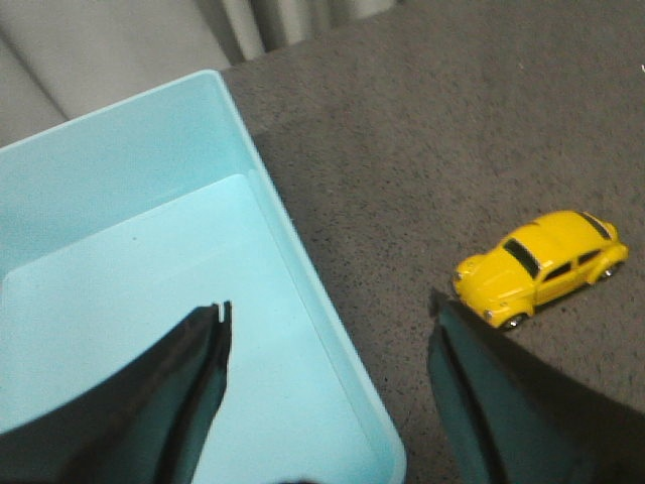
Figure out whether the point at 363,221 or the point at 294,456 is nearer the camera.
The point at 294,456.
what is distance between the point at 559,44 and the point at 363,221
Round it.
11 inches.
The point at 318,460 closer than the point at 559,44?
Yes.
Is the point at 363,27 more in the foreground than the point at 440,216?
No.
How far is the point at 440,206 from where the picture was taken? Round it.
15 inches.
